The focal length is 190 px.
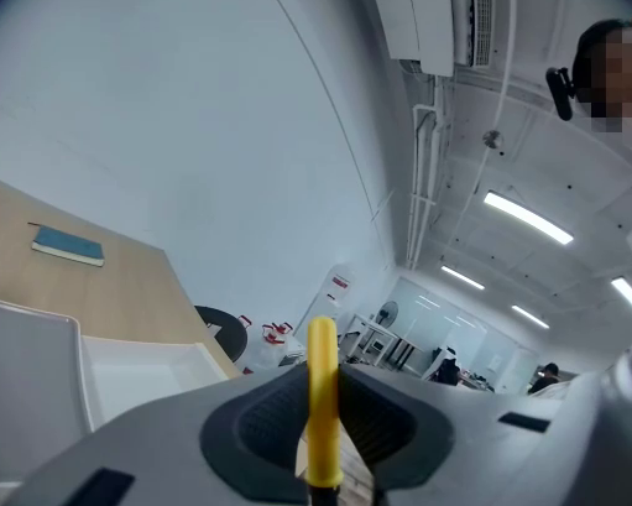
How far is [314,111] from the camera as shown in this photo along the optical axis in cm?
114.4

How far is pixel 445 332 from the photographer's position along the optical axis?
4.294 m

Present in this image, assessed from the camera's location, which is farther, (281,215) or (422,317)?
(422,317)

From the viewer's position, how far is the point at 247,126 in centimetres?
86.9

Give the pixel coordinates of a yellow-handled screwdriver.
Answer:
(322, 408)

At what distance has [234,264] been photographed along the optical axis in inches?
45.33

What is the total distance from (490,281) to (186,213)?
265.82 inches

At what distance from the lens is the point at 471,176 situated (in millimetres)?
2567

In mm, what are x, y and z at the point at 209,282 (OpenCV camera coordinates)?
(-653, 172, 1046)

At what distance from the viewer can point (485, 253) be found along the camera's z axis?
12.602ft

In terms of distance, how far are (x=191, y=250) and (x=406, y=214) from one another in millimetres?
4150

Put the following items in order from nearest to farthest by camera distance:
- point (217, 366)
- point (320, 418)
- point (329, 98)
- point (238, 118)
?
1. point (320, 418)
2. point (217, 366)
3. point (238, 118)
4. point (329, 98)

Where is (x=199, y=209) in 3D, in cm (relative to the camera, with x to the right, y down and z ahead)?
(-58.5, -22.8, 85.6)

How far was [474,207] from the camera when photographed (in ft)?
9.893

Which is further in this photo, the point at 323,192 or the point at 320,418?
the point at 323,192

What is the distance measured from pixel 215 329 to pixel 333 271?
160.0 centimetres

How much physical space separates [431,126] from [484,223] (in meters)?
2.911

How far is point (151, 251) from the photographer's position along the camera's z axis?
66.1cm
